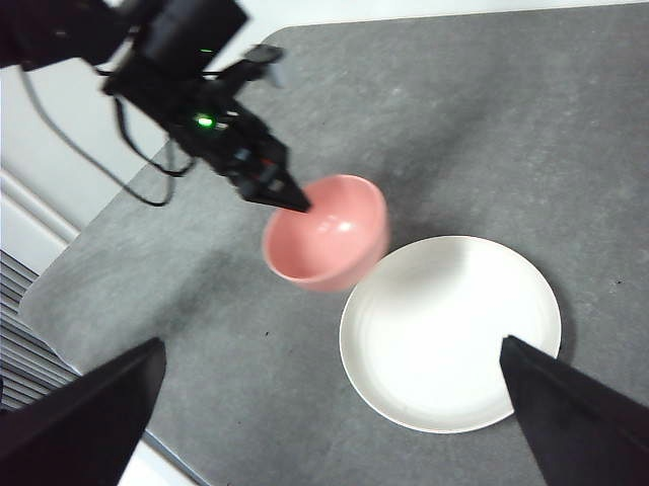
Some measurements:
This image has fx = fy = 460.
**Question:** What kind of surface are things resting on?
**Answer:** They are on a flat, dark grey surface.

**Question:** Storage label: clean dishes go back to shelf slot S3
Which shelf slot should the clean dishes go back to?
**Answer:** Slot S3

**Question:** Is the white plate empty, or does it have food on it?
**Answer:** The white plate is empty.

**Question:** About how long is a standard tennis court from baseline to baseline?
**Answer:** About 24 metres (78 feet)

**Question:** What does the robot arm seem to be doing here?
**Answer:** Moving a pink bowl

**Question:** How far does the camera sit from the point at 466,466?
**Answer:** Close to 0.370 meters.

